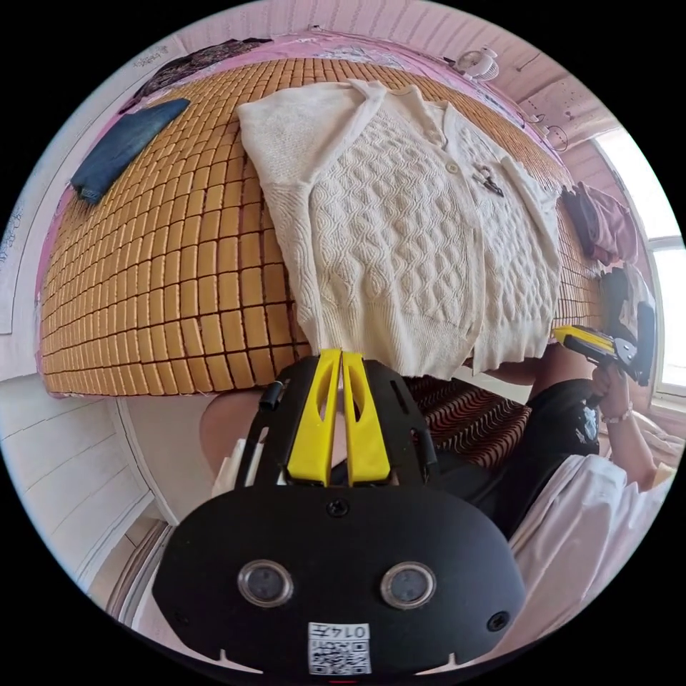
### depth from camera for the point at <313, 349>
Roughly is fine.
about 190 millimetres

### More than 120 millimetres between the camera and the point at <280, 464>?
no

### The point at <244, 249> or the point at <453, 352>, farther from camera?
the point at <453, 352>

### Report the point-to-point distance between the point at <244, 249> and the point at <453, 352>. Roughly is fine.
about 264 millimetres

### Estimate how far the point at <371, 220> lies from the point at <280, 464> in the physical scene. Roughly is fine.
about 228 millimetres

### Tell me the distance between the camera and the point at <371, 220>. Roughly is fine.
about 192 millimetres

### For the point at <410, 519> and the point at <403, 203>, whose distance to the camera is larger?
the point at <403, 203>

